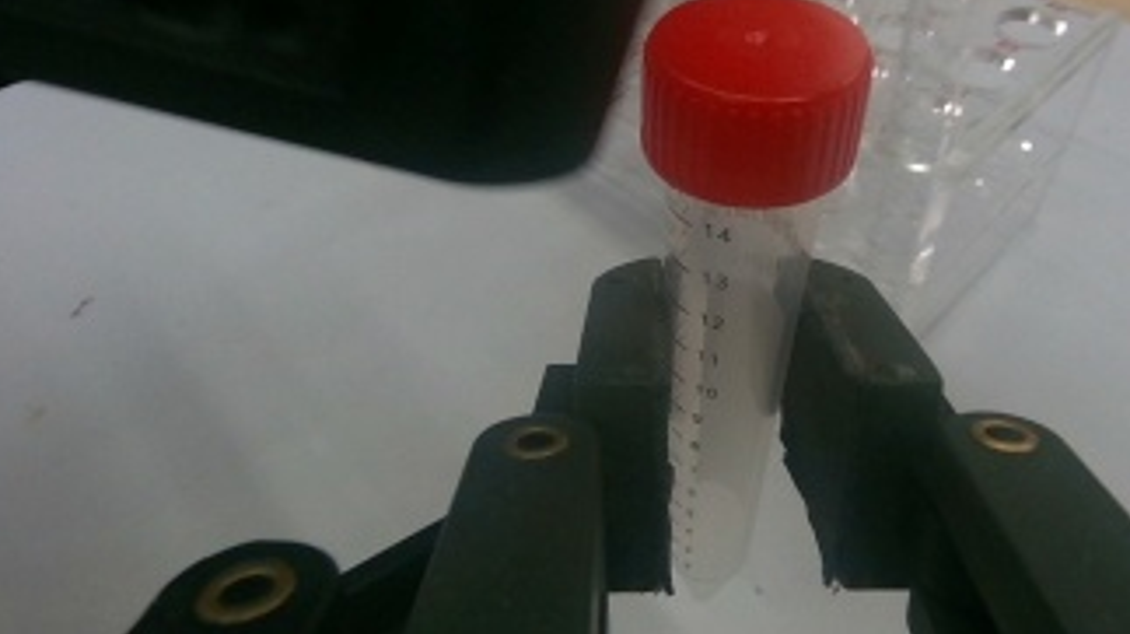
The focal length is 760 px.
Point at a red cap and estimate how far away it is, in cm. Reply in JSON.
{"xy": [757, 57], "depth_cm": 5.7}
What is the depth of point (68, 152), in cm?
29.8
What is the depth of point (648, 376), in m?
0.077
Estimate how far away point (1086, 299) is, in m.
0.230
